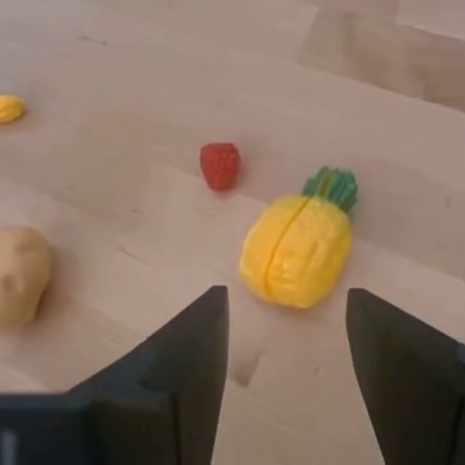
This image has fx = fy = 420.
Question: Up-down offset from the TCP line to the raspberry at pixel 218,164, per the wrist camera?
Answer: 0.8 centimetres up

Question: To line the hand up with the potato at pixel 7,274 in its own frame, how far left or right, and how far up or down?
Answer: 13.9 centimetres to the left, 4.2 centimetres down

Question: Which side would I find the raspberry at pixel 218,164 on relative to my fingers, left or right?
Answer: left

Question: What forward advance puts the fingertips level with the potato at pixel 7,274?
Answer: ~9.9 centimetres

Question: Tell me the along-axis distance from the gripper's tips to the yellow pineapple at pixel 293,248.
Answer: ~7.6 centimetres

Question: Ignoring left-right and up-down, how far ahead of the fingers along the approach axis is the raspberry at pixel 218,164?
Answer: ~13.7 centimetres

